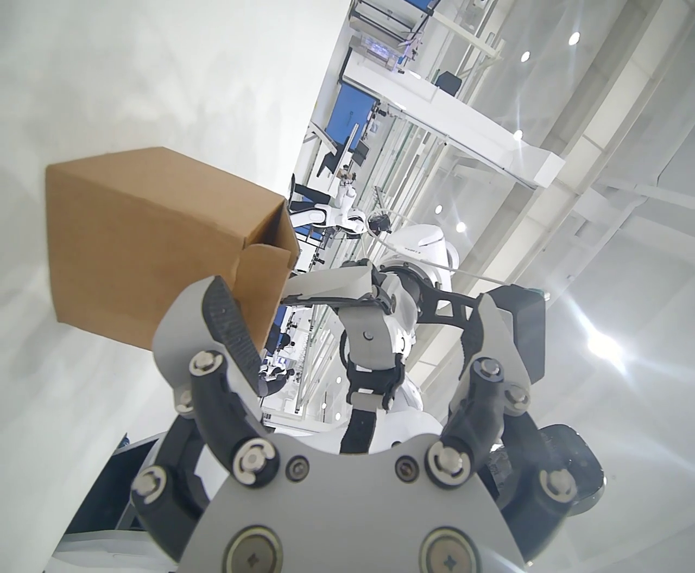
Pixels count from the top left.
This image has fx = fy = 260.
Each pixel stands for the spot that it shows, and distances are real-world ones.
distance from the spot at [440, 100] to the spot at [355, 24]? Answer in a sentence.
The spot at [440, 100] and the spot at [355, 24] are 5.7 ft apart.
the spot at [402, 335] vs the spot at [355, 24], which is further away
Answer in a sentence.
Out of the spot at [402, 335] and the spot at [355, 24], the one further from the camera is the spot at [355, 24].
Looking at this photo, what's the depth of the spot at [467, 259]? Answer in a sentence.
The range from the camera to the spot at [467, 259] is 17.5 ft.
Of the two, the spot at [447, 156] and the spot at [144, 315], which is closest to the camera? Answer in a sentence.
Looking at the spot at [447, 156] and the spot at [144, 315], the camera sits closer to the spot at [144, 315].
What is the distance between the spot at [467, 259] and the spot at [464, 53], measured point to point? Answer in a sentence.
Taking depth into account, the spot at [467, 259] and the spot at [464, 53] are 12.8 ft apart.
How much distance separates the camera from the spot at [464, 53]? Answer in a sentence.
In this image, the depth of the spot at [464, 53] is roughly 15.0 ft.
i need the depth for the spot at [440, 100]
Answer in a sentence.
The spot at [440, 100] appears at a camera distance of 13.0 ft.
